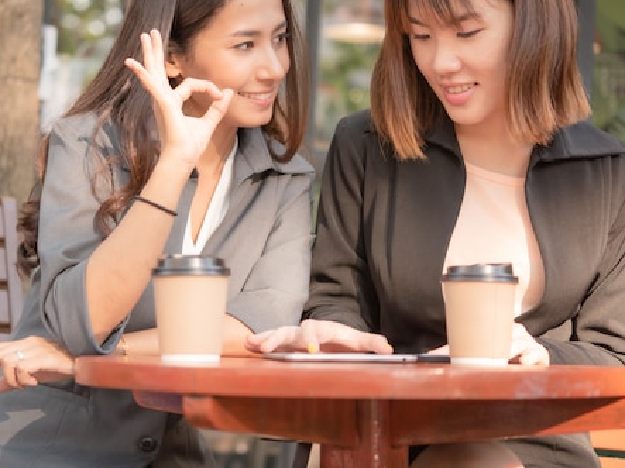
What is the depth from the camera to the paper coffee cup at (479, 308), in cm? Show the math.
Edges: (479, 263), (479, 364)
Actual size across the view ≈ 12.3 cm
Size in the image = 364 - 263 = 101 px
Focal length ≈ 2140 px
Depth = focal length × actual size / size in the image = 2140 × 12.3 / 101 = 260.6 cm
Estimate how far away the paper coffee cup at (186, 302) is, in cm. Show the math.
Edges: (191, 255), (191, 363)
Actual size across the view ≈ 12.8 cm
Size in the image = 363 - 255 = 108 px
Depth = focal length × actual size / size in the image = 2140 × 12.8 / 108 = 253.6 cm
